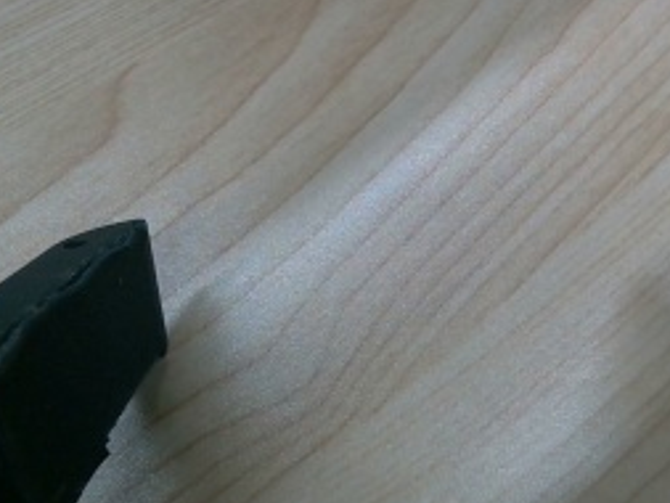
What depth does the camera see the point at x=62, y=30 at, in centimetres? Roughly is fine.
Estimated at 13 cm.
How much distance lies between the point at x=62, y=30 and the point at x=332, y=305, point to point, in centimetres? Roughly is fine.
9 cm
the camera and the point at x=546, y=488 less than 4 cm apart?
No
